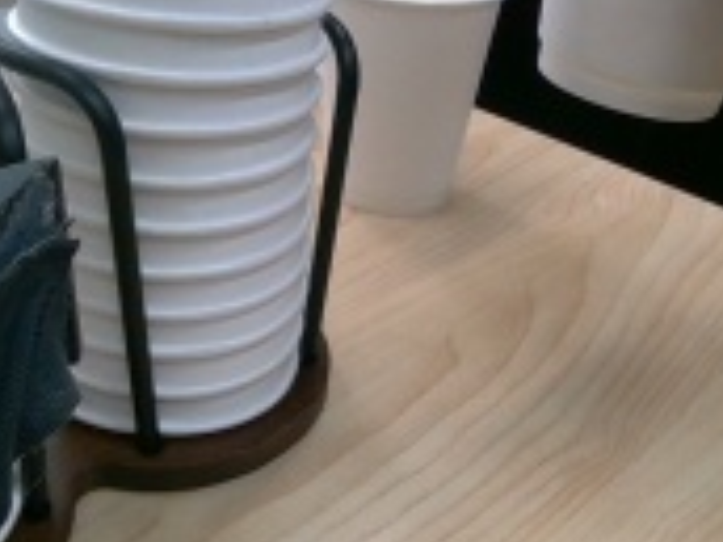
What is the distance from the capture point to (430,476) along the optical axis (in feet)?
0.969

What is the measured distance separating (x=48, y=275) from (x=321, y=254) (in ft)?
0.665

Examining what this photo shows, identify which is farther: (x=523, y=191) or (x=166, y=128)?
(x=523, y=191)

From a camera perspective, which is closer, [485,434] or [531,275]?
[485,434]

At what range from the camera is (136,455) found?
0.909ft

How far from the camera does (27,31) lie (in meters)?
0.230

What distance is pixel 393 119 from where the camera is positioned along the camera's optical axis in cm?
40.3

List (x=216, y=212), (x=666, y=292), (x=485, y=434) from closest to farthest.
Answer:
(x=216, y=212) < (x=485, y=434) < (x=666, y=292)

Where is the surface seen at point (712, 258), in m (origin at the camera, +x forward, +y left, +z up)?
(0.427, -0.165, 0.006)

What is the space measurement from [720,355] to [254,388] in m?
0.191

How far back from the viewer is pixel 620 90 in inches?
10.29

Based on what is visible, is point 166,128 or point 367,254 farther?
point 367,254

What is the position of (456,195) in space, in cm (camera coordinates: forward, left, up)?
(46.1, -4.8, 3.9)

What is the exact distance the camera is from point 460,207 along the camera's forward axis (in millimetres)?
450

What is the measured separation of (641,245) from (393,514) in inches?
8.36

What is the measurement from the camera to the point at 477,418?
0.320 metres

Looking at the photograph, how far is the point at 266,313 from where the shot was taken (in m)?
0.277

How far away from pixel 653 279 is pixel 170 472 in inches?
9.19

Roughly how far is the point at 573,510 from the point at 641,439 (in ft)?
0.148

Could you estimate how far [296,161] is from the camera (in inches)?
10.15

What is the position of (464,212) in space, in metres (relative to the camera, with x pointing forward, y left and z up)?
(0.444, -0.050, 0.029)

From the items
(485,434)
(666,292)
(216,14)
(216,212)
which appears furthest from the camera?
(666,292)

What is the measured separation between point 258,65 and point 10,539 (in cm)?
14.0
